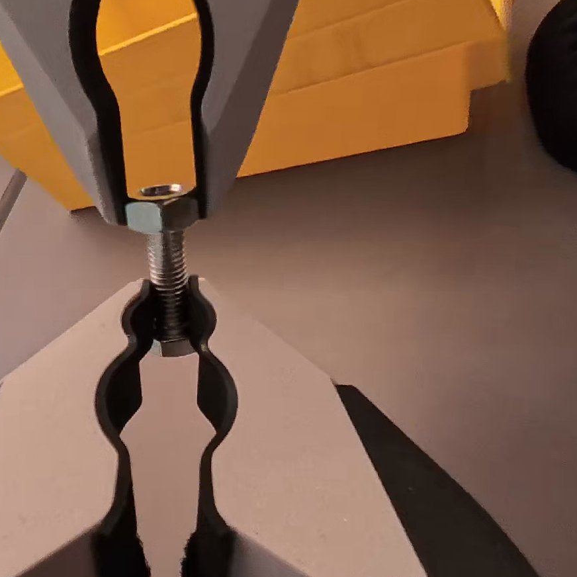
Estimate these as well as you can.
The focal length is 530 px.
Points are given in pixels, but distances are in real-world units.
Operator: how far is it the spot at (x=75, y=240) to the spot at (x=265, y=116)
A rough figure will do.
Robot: Straight line: 16 cm.
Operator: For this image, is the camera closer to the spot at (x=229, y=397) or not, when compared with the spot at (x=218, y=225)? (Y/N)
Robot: Y
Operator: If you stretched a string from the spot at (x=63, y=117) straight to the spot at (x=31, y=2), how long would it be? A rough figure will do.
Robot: I get 2 cm.
